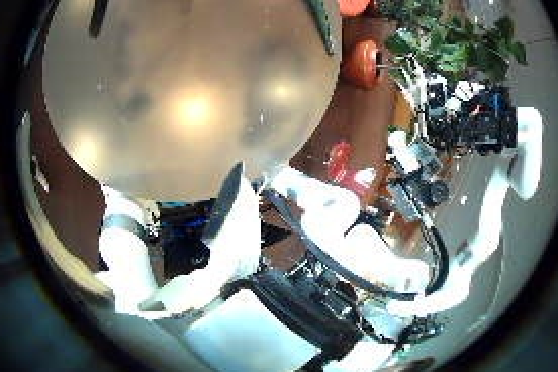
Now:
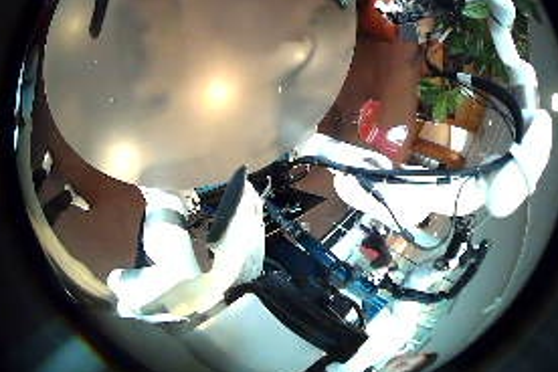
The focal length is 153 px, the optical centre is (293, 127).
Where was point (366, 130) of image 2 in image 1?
[335, 170]
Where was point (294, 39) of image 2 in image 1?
[280, 74]
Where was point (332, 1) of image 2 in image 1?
[321, 46]
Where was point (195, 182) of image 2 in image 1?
[163, 194]
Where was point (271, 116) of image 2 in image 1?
[248, 142]
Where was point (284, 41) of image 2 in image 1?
[270, 73]
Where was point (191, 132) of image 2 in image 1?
[167, 142]
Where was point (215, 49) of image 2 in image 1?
[209, 68]
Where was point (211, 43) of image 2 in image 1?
[207, 61]
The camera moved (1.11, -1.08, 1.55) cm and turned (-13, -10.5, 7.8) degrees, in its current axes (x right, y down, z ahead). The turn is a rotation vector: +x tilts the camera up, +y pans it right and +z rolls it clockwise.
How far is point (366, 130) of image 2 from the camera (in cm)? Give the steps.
Same point in image 1: (335, 170)
Lens distortion: small
With the camera's turn undone = (335, 170) rotated by (13, 10.5, -7.8) degrees = (369, 128)
Parallax in x = 369 - 366 = 3 px, too small to triangulate
Estimated depth: about 146.9 cm
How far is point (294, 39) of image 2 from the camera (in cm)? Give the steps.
Same point in image 1: (280, 74)
Lens distortion: too large to triangulate
Estimated depth: about 33.8 cm
